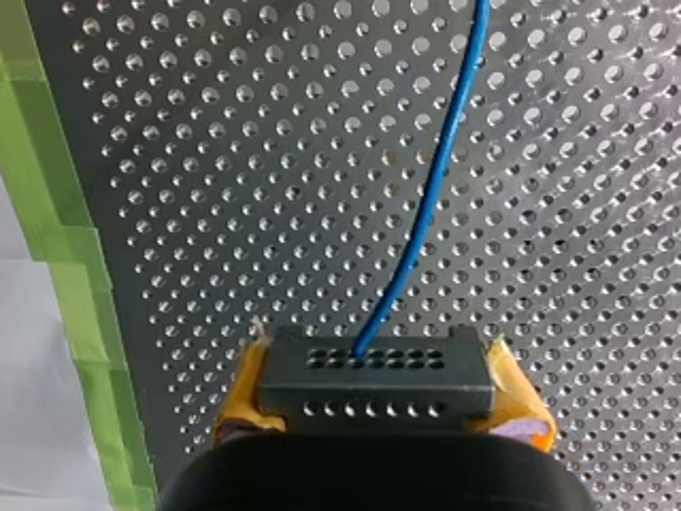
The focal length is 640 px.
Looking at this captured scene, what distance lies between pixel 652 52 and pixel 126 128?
0.964 feet

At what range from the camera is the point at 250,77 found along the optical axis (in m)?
0.363

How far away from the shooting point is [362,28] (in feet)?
1.123

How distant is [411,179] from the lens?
377mm

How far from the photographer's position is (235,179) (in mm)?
393

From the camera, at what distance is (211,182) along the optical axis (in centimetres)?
39.8

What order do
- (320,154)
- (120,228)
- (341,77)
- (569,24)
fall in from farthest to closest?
1. (120,228)
2. (320,154)
3. (341,77)
4. (569,24)

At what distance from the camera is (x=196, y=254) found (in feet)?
1.379

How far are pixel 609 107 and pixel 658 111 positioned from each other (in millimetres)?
25

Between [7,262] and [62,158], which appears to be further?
[7,262]

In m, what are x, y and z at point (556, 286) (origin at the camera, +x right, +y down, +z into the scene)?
(0.136, 0.019, 0.397)

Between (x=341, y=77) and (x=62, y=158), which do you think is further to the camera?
(x=62, y=158)

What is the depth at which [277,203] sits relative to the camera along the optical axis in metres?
0.396

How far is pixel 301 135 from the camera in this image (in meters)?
0.374

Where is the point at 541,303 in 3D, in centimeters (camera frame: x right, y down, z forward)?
(12.8, 3.1, 40.3)

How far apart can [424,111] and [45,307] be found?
29.6cm

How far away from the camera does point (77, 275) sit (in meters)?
0.441

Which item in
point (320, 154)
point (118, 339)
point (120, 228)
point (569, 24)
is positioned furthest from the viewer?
point (118, 339)

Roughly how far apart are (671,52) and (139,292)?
0.351 m

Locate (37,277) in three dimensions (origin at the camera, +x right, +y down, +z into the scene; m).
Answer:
(-0.206, 0.015, 0.447)

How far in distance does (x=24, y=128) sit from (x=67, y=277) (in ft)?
0.336

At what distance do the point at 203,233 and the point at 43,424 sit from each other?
0.776 ft

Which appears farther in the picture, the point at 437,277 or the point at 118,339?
the point at 118,339
